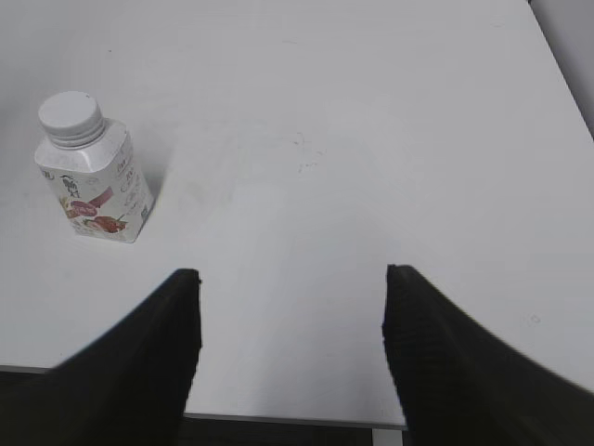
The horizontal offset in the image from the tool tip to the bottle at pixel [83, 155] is 13.7 cm to the left.
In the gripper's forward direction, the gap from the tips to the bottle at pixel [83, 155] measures 19.7 cm.
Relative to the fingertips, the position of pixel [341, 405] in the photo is lower.
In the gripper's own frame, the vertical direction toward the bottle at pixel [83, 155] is down.
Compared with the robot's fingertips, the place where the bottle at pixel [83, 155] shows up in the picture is higher.
